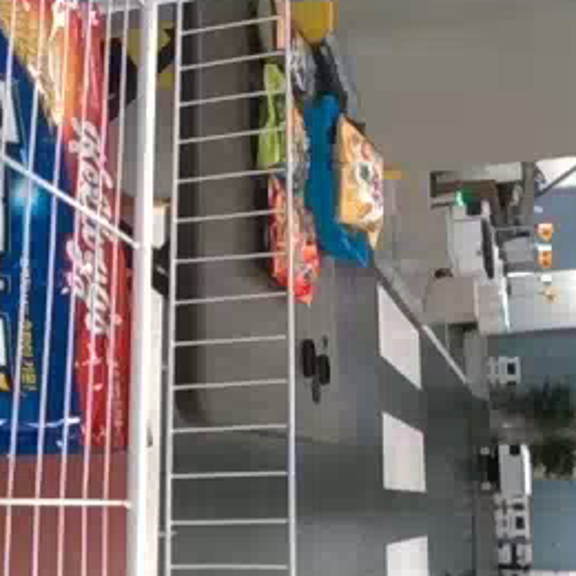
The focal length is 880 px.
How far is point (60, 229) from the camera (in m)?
0.498
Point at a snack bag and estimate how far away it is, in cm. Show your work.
Location: (357, 160)
Opposite edges: (358, 128), (363, 230)
Size in the image = sqrt((363 - 358)^2 + (230 - 128)^2) = 102 px
Actual size ≈ 18.7 cm
Depth = focal length * actual size / size in the image = 880 * 18.7 / 102 = 161.3 cm
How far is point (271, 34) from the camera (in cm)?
138.4
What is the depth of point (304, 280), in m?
1.461
